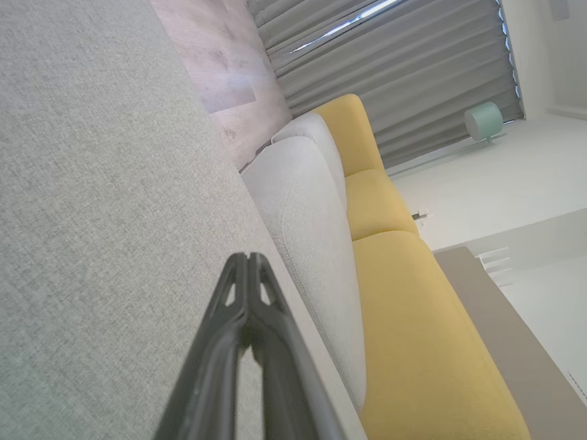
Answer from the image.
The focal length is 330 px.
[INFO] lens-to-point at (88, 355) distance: 0.13 m
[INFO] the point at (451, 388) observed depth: 0.84 m
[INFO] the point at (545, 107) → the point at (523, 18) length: 0.81 m
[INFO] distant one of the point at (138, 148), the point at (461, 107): the point at (461, 107)
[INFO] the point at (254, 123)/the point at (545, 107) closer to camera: the point at (254, 123)
